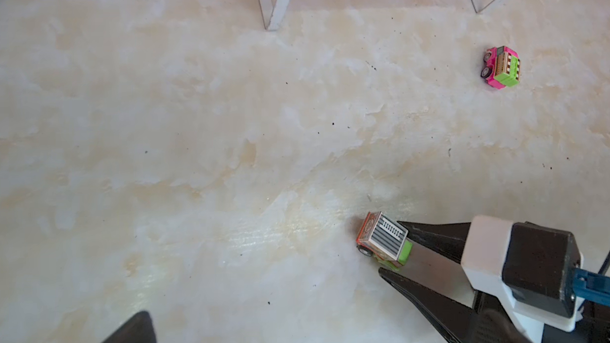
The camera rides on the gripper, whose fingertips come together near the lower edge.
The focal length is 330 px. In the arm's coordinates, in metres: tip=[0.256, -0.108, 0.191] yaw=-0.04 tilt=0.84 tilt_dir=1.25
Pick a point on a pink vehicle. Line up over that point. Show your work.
Pink vehicle: pixel (503, 64)
Going straight down, the gripper lands at: (245, 283)
Offset right in the picture ≈ 0.273 m
Offset up in the picture ≈ 0.209 m
Picture right, in the arm's axes = (cos(yaw), sin(yaw)) = (cos(-0.04), sin(-0.04)) = (0.999, -0.040)
Picture up, in the arm's axes = (-sin(yaw), cos(yaw)) = (0.040, 0.999)
Move = offset right · picture right + offset up · picture up = 0.273 · (0.999, -0.040) + 0.209 · (0.040, 0.999) = (0.281, 0.198) m
Goal = tip + move = (0.256, -0.108) + (0.281, 0.198) = (0.537, 0.090) m
Distance to move = √(0.281² + 0.198²) = 0.344 m
Lined up before the move (within 0.02 m)? 0.344 ≥ 0.02, so no
